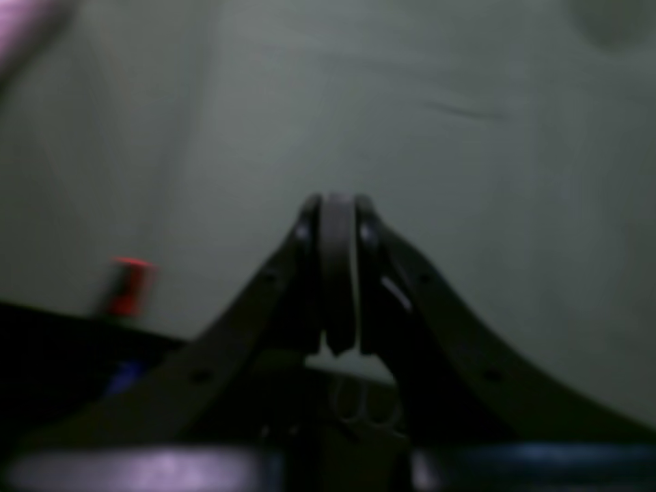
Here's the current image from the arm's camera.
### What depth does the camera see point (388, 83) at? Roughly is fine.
Around 246 mm.

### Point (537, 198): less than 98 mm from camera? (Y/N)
N.

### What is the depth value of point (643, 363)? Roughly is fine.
Somewhere near 194 mm.

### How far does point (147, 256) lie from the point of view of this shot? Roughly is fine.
The depth is 232 mm.

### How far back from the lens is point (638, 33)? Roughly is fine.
Point (638, 33) sits about 242 mm away.

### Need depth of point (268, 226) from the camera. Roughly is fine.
Roughly 230 mm from the viewpoint.

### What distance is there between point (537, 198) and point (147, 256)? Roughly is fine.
Around 239 mm.

